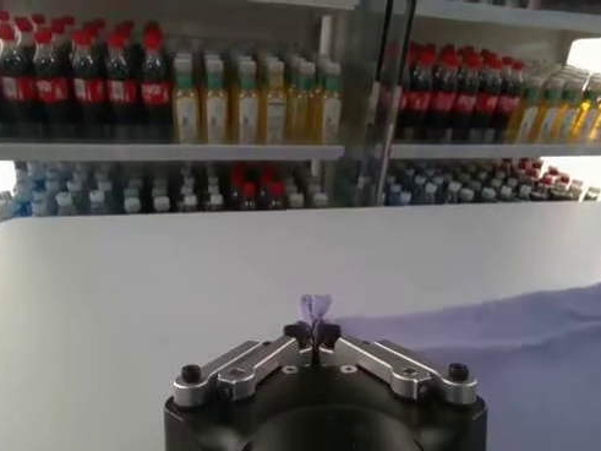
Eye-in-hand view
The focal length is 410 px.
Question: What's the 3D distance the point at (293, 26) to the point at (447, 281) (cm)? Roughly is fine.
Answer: 105 centimeters

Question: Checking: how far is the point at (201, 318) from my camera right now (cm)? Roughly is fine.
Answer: 34 centimeters

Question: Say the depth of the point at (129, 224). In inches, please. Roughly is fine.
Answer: 18 inches

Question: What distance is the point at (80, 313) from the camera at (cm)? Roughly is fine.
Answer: 33 centimeters

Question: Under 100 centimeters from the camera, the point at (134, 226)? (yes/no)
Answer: Yes

